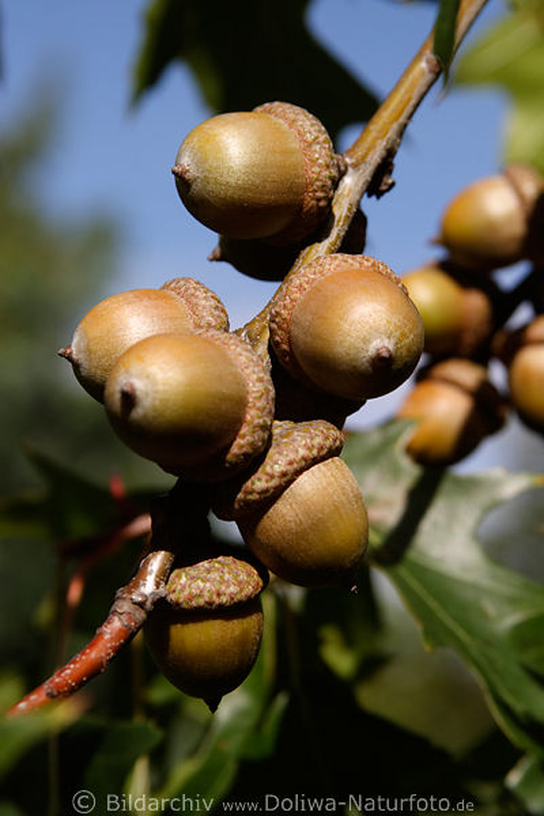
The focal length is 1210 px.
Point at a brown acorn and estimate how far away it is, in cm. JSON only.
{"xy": [192, 403], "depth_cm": 12.6}
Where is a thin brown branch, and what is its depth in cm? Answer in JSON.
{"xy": [132, 597], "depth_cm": 12.3}
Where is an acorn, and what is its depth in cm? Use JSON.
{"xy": [259, 173], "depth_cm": 14.4}
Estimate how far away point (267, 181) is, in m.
0.144
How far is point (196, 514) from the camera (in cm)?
13.3
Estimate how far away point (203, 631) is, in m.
0.132
